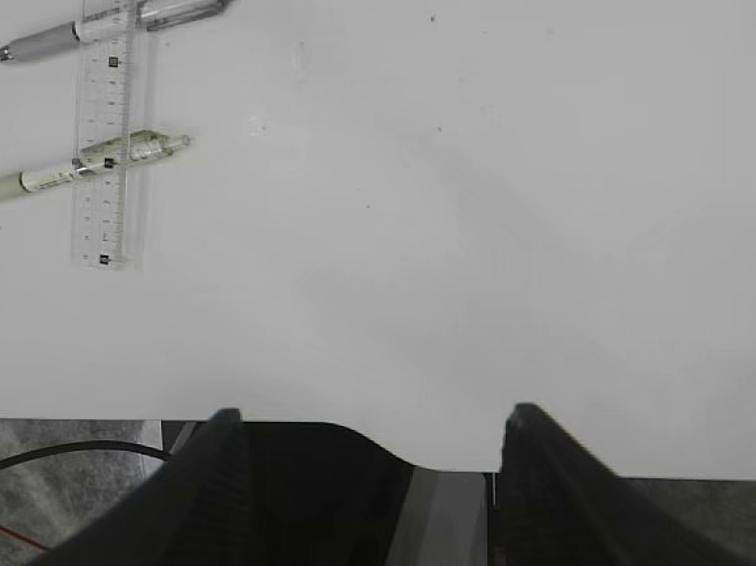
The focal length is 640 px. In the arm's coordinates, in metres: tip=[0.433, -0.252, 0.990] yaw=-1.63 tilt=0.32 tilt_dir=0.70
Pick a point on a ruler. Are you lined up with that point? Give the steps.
Ruler: at (100, 210)
Spot straight below the gripper: (454, 261)
Error right in the picture ≈ -0.185 m
Error up in the picture ≈ 0.022 m
Picture right, in the arm's axes = (cos(yaw), sin(yaw)) = (cos(-1.63), sin(-1.63)) = (-0.059, -0.998)
Picture up, in the arm's axes = (-sin(yaw), cos(yaw)) = (0.998, -0.059)
Move = error right × picture right + error up × picture up = -0.185 × (-0.059, -0.998) + 0.022 × (0.998, -0.059) = (0.033, 0.183) m
Target = tip + move = (0.433, -0.252) + (0.033, 0.183) = (0.466, -0.069) m
Length of the move = √(0.033² + 0.183²) = 0.186 m
Lined up (within 0.02 m)? 0.186 ≥ 0.02, so no
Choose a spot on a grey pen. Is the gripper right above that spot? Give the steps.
Grey pen: at (55, 38)
Spot straight below the gripper: (454, 261)
Error right in the picture ≈ -0.208 m
Error up in the picture ≈ 0.109 m
Picture right, in the arm's axes = (cos(yaw), sin(yaw)) = (cos(-1.63), sin(-1.63)) = (-0.059, -0.998)
Picture up, in the arm's axes = (-sin(yaw), cos(yaw)) = (0.998, -0.059)
Move = error right × picture right + error up × picture up = -0.208 × (-0.059, -0.998) + 0.109 × (0.998, -0.059) = (0.121, 0.201) m
Target = tip + move = (0.433, -0.252) + (0.121, 0.201) = (0.554, -0.051) m
Length of the move = √(0.121² + 0.201²) = 0.235 m
Lined up (within 0.02 m)? 0.235 ≥ 0.02, so no
